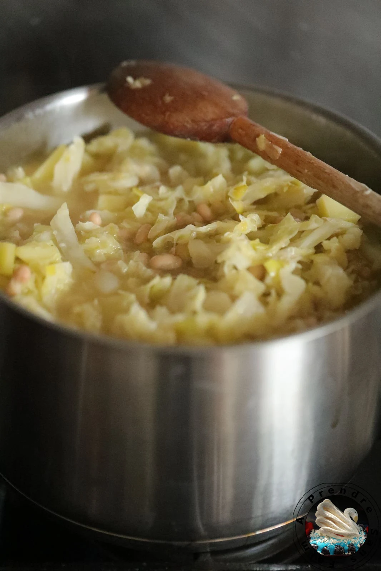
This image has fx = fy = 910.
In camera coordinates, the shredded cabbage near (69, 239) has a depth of 52.4 centimeters.
